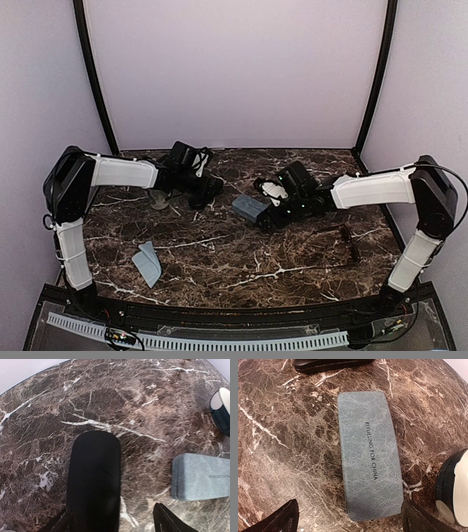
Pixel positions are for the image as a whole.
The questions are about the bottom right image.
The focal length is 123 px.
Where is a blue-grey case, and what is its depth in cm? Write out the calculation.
Position in the image: (369, 454)
Edge pixels: (341, 458), (398, 452)
Apparent span = sqrt((398 - 341)**2 + (458 - 452)**2) = 57 px
Actual span ~ 6.5 cm
Depth = focal length * actual span / apparent span = 123 * 6.5 / 57 = 14.0 cm
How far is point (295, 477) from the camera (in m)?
0.161
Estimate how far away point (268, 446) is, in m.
0.171
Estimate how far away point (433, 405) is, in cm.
19.1
